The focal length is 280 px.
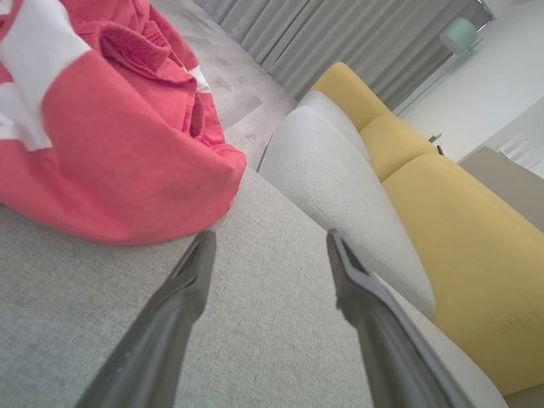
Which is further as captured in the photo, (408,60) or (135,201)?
(408,60)

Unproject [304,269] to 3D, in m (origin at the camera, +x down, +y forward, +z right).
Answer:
(0.073, 0.307, 0.036)

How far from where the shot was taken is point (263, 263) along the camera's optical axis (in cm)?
26.5

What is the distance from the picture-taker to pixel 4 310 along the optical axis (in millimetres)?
121

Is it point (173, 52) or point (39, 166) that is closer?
point (39, 166)

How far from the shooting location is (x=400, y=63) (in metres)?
3.23

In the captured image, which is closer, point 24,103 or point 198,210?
point 24,103

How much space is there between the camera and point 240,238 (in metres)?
0.27

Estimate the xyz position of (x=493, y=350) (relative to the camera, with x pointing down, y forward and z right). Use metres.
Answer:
(0.380, 0.685, 0.576)

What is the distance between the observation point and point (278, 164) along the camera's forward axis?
0.91 meters

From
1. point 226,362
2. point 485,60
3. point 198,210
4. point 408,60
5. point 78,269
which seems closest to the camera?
point 78,269

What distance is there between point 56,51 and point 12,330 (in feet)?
0.42

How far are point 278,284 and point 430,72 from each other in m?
3.83

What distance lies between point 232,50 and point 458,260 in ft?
9.19

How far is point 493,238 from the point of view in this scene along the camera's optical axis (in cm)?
84.2

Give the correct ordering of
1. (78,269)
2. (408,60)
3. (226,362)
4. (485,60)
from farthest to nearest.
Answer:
1. (408,60)
2. (485,60)
3. (226,362)
4. (78,269)

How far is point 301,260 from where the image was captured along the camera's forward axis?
316 mm

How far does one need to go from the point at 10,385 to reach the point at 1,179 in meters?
0.09

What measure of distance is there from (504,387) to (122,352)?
3.585 feet

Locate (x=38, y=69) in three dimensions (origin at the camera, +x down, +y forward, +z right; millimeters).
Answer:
(-59, 118, -102)

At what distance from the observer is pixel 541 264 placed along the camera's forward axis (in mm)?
695

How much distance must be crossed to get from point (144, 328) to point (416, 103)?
3544 mm

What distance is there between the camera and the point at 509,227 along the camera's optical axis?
0.85 metres
